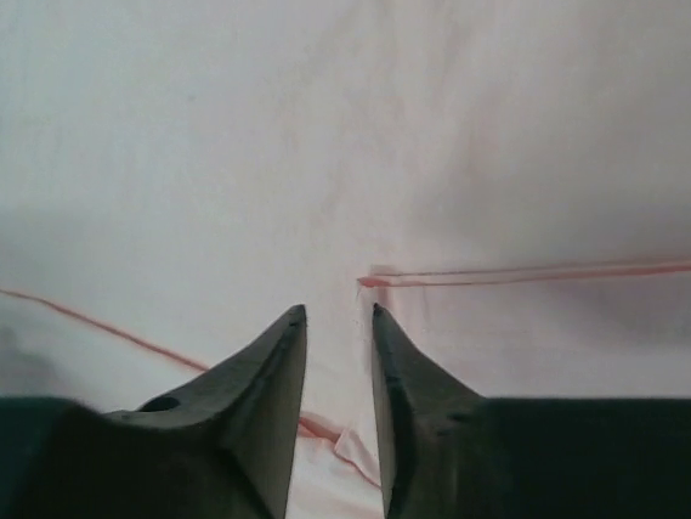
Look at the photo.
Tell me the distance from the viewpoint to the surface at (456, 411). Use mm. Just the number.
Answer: 70
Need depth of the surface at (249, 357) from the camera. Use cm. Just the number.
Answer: 10.2
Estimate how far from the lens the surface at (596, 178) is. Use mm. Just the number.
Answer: 152
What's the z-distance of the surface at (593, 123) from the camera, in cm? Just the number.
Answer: 14.9
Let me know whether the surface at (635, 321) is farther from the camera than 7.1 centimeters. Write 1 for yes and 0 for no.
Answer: 1
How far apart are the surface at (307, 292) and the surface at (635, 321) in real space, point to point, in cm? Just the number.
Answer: 13.2
